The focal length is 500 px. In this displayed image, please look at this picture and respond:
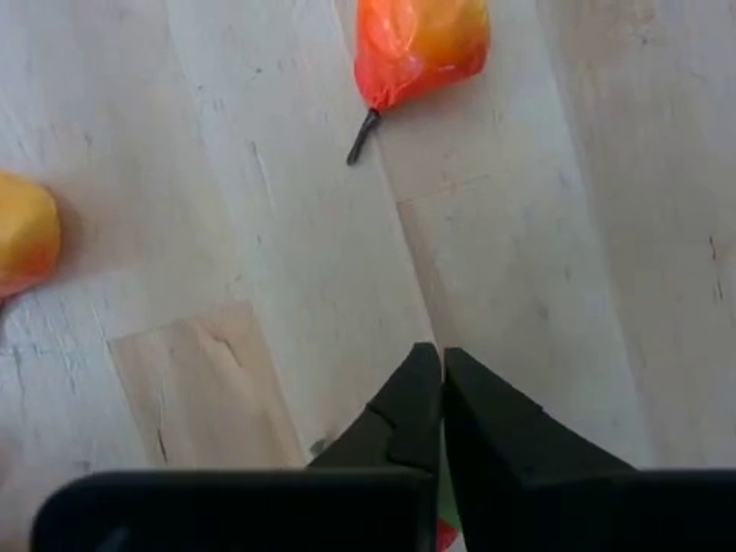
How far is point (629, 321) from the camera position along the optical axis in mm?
122

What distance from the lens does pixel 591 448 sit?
63mm

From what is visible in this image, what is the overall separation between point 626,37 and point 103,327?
0.153 meters

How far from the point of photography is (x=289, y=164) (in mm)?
128

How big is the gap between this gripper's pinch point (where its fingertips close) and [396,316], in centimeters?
2.4

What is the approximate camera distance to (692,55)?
11.4cm

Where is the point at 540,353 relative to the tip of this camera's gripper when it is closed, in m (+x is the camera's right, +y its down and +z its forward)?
(0.029, 0.000, 0.017)

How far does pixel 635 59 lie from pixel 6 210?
0.493 feet

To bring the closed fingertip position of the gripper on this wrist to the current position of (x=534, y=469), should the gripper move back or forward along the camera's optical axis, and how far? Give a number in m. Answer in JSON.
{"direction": "back", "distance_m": 0.052}

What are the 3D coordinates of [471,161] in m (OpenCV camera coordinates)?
(0.026, -0.028, 0.122)

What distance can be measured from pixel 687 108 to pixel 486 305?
0.223 ft

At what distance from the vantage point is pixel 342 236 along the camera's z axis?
0.128 meters

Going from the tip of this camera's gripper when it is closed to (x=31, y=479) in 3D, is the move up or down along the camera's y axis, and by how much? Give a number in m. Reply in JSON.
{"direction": "down", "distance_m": 0.038}

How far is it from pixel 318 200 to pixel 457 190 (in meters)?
0.035

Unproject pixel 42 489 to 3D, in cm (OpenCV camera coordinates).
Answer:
(-9.4, 6.2, 14.6)

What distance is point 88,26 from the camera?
13.0 centimetres

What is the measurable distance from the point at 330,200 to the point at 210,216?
32mm

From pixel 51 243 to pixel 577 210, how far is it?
5.07 inches

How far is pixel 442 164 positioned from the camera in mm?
123

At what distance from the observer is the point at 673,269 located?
120 mm

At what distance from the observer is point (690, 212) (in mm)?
118

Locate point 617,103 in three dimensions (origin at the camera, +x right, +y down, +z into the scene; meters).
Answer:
(0.060, -0.042, 0.117)
